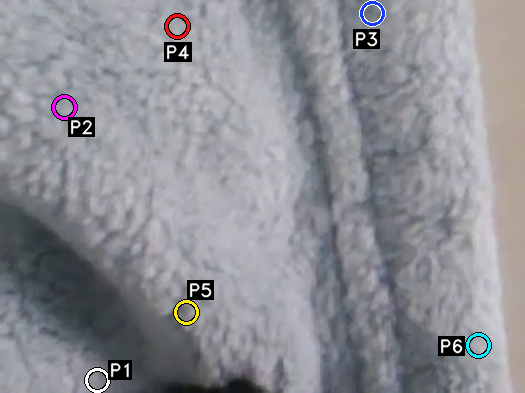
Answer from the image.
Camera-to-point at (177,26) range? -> Its depth is about 102 mm.
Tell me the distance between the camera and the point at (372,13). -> Its depth is about 104 mm.
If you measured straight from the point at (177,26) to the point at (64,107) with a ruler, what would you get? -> That's roughly 17 mm.
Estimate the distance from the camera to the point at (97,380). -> It's roughly 108 mm from the lens.
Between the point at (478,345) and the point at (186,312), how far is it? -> About 40 mm, straight-line.
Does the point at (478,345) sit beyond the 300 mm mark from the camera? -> no
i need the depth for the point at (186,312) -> Its depth is about 102 mm.
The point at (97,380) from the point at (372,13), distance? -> Straight line: 59 mm.
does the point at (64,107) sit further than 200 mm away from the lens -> no
